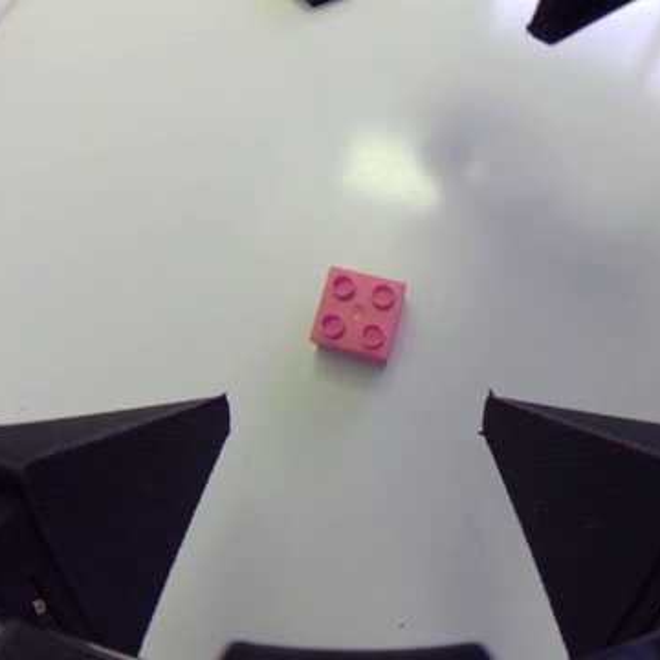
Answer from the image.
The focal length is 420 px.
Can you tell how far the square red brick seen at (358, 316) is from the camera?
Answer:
16.0 cm
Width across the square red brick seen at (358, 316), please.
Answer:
3.1 cm
